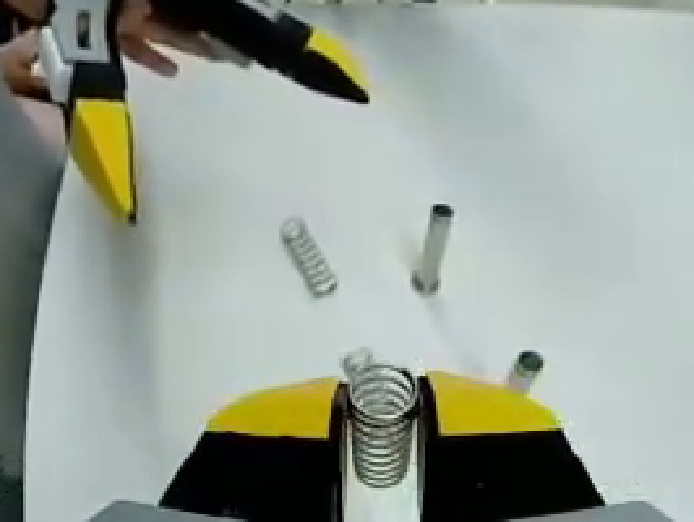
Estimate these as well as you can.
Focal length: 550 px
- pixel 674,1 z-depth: 334 cm
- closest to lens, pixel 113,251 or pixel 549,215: pixel 113,251
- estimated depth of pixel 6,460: 24 cm
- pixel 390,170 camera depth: 39 cm
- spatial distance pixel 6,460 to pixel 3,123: 21 cm
